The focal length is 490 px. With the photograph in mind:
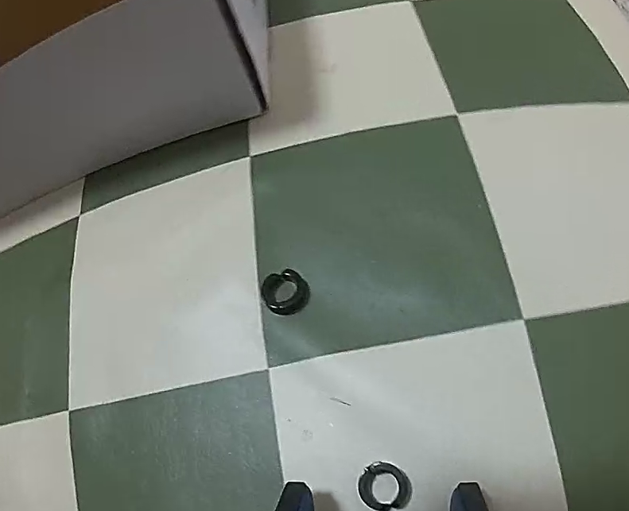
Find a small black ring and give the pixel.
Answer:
(382, 486)

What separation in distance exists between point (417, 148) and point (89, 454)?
152 millimetres

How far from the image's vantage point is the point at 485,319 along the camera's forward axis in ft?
0.439

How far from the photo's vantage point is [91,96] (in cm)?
16.1

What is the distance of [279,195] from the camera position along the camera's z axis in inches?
6.62

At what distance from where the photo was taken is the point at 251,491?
0.414ft

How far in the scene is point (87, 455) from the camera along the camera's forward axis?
0.142 metres

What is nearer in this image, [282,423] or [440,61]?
[282,423]

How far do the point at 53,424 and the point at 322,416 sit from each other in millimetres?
99

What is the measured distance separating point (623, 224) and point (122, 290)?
172 millimetres

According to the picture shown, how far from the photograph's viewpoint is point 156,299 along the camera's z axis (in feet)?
0.529

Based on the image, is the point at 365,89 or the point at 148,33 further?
the point at 365,89

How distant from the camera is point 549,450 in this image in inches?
4.47

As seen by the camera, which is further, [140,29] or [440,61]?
[440,61]

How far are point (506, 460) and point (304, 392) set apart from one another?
6.0 cm

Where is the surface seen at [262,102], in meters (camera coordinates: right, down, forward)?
(-0.021, -0.059, 0.182)

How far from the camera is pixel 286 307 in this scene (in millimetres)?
146

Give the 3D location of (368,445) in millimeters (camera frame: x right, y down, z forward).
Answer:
(14, 51, 125)
